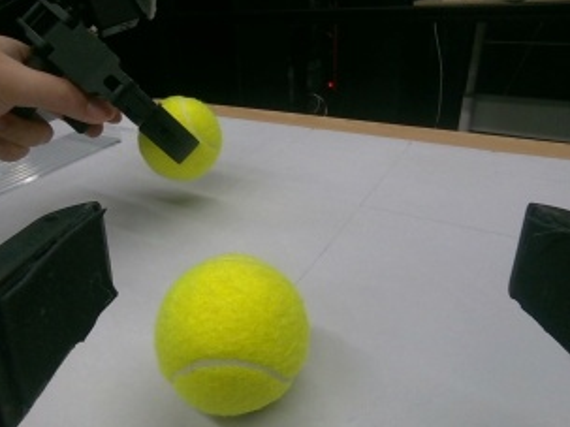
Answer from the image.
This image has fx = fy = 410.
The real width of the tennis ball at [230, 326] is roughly 63 mm.
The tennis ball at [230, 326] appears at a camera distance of 149 mm.
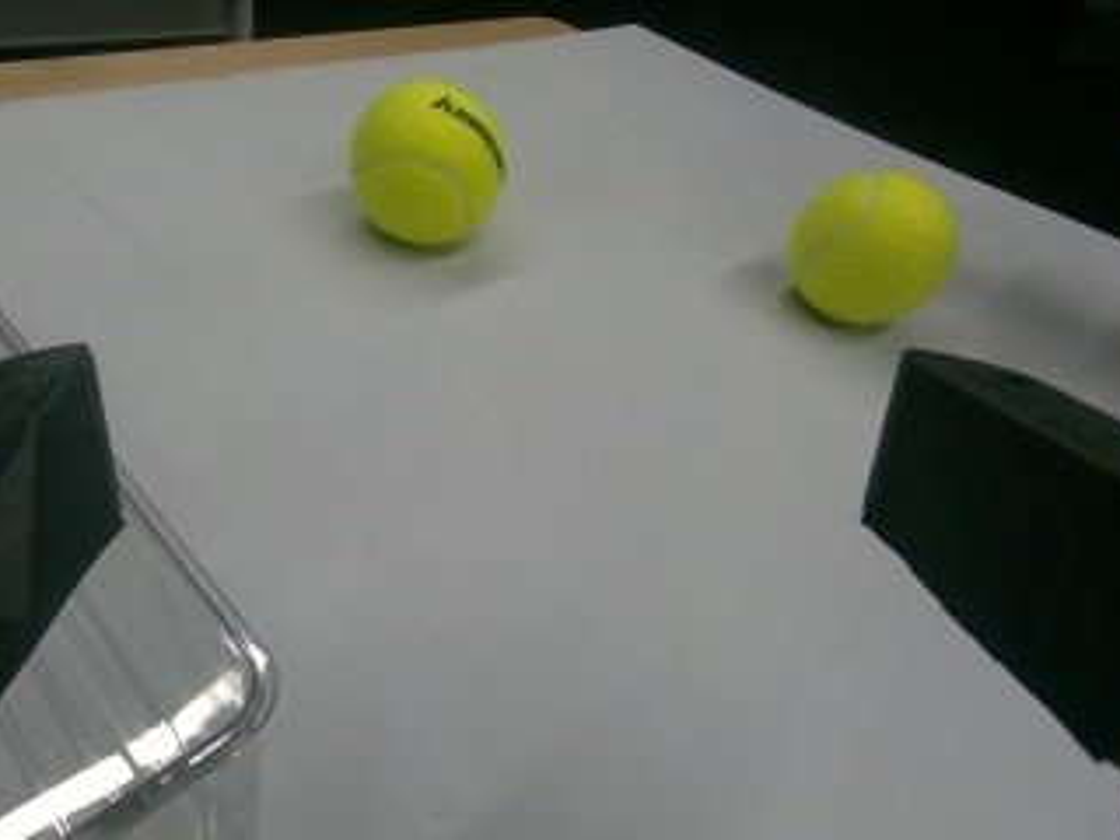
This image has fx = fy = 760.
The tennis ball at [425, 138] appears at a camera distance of 294 mm.
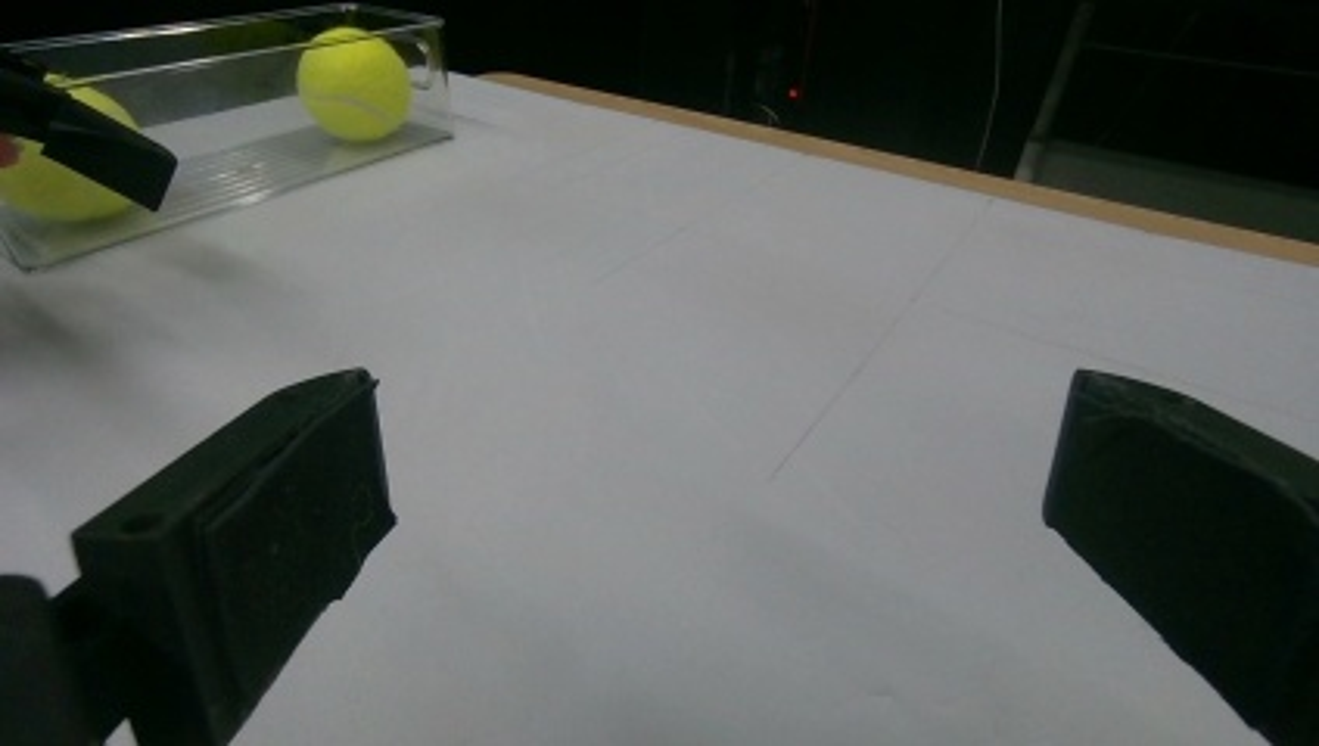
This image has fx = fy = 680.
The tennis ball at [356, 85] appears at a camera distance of 382 mm.
